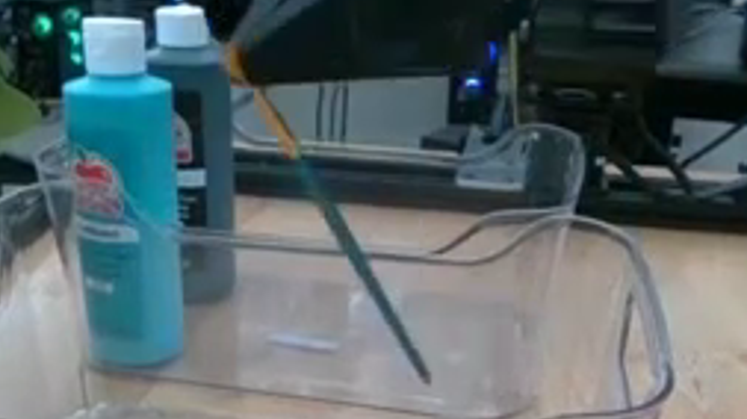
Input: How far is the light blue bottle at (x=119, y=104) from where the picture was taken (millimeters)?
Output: It's about 422 millimeters away.
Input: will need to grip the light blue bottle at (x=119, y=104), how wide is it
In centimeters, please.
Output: Somewhere near 4.5 centimeters.
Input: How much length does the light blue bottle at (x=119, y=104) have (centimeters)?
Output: close to 16.5 centimeters
